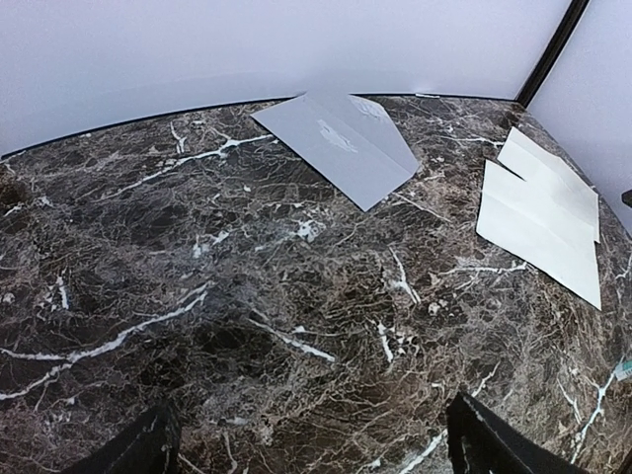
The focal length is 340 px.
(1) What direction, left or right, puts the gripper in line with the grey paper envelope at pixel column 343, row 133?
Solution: right
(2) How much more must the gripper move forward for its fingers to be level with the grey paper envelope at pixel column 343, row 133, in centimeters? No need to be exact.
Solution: 43
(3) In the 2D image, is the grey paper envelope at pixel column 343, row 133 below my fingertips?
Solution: no
